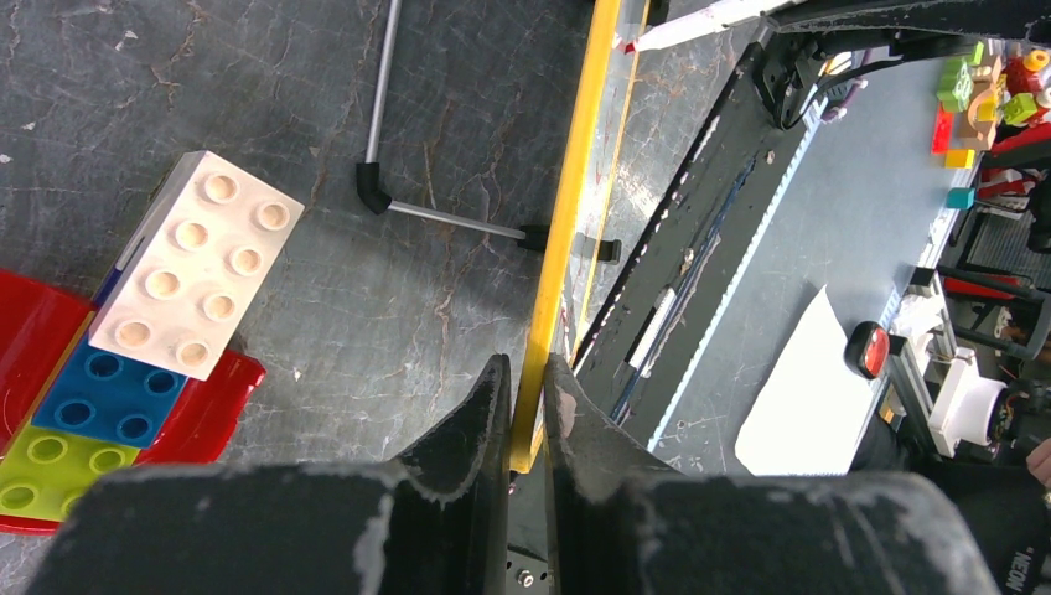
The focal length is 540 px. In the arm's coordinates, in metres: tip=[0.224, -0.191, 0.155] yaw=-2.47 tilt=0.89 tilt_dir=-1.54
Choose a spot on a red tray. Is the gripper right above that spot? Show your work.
Red tray: at (41, 312)
Spot straight below the gripper: (352, 287)
Error right in the picture ≈ -0.113 m
Error up in the picture ≈ 0.009 m (measured parallel to the ground, though from here the point appears below the landing spot)
Picture right, in the arm's axes = (cos(yaw), sin(yaw)) = (cos(-2.47), sin(-2.47)) = (-0.783, -0.622)
Picture up, in the arm's axes = (-sin(yaw), cos(yaw)) = (0.622, -0.783)
Move = error right * picture right + error up * picture up = -0.113 * (-0.783, -0.622) + 0.009 * (0.622, -0.783) = (0.094, 0.063) m
Target = tip + move = (0.224, -0.191) + (0.094, 0.063) = (0.318, -0.128) m
Distance to move = sqrt(0.094^2 + 0.063^2) = 0.113 m
Lined up (within 0.02 m)? 0.113 >= 0.02, so no
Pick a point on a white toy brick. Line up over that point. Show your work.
White toy brick: at (198, 257)
Spot straight below the gripper: (352, 287)
Error right in the picture ≈ -0.069 m
Error up in the picture ≈ 0.029 m
Picture right, in the arm's axes = (cos(yaw), sin(yaw)) = (cos(-2.47), sin(-2.47)) = (-0.783, -0.622)
Picture up, in the arm's axes = (-sin(yaw), cos(yaw)) = (0.622, -0.783)
Move = error right * picture right + error up * picture up = -0.069 * (-0.783, -0.622) + 0.029 * (0.622, -0.783) = (0.072, 0.020) m
Target = tip + move = (0.224, -0.191) + (0.072, 0.020) = (0.296, -0.171) m
Distance to move = sqrt(0.072^2 + 0.020^2) = 0.075 m
Lined up already (within 0.02 m)? 0.075 >= 0.02, so no
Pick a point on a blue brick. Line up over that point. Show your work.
Blue brick: at (110, 397)
Spot straight below the gripper: (352, 287)
Error right in the picture ≈ -0.097 m
Error up in the picture ≈ -0.014 m
Picture right, in the arm's axes = (cos(yaw), sin(yaw)) = (cos(-2.47), sin(-2.47)) = (-0.783, -0.622)
Picture up, in the arm's axes = (-sin(yaw), cos(yaw)) = (0.622, -0.783)
Move = error right * picture right + error up * picture up = -0.097 * (-0.783, -0.622) + (-0.014) * (0.622, -0.783) = (0.067, 0.071) m
Target = tip + move = (0.224, -0.191) + (0.067, 0.071) = (0.291, -0.120) m
Distance to move = sqrt(0.067^2 + 0.071^2) = 0.098 m
Lined up already (within 0.02 m)? 0.098 >= 0.02, so no
